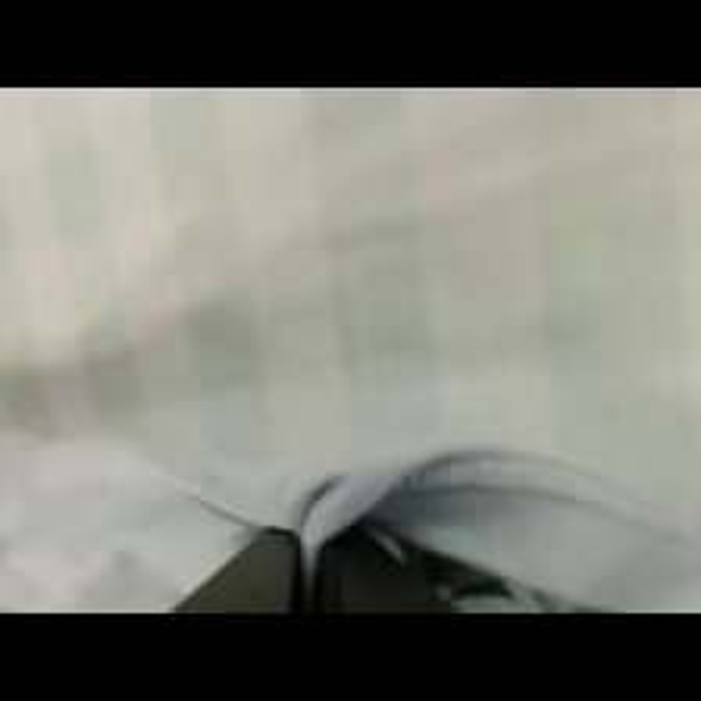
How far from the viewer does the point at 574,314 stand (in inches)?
8.56

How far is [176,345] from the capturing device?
1.051 feet

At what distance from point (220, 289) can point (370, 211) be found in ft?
0.256

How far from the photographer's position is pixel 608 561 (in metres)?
0.231

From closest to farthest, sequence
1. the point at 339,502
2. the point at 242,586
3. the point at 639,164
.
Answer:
the point at 242,586 < the point at 639,164 < the point at 339,502

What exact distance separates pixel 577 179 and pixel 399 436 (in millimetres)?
108

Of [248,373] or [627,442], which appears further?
[248,373]

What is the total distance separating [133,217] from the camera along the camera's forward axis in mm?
317

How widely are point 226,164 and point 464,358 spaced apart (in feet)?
0.397

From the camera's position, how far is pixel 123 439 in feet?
1.188

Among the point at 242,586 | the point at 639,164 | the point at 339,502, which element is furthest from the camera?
the point at 339,502

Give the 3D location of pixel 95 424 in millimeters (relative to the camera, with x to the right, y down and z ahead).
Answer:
(-107, 18, 369)

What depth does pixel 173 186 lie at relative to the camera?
0.981ft

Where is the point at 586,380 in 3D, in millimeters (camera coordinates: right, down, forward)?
(86, -3, 220)

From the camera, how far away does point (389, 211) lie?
0.246 meters

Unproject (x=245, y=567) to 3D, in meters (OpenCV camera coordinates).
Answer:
(-0.012, 0.038, 0.151)

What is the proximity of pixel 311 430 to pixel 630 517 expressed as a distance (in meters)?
0.122

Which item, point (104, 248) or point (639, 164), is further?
point (104, 248)

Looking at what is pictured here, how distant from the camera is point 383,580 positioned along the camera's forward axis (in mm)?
144

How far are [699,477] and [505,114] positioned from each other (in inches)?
4.77

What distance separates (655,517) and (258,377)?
0.509 feet

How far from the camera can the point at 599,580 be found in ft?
0.769

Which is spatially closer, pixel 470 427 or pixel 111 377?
pixel 470 427
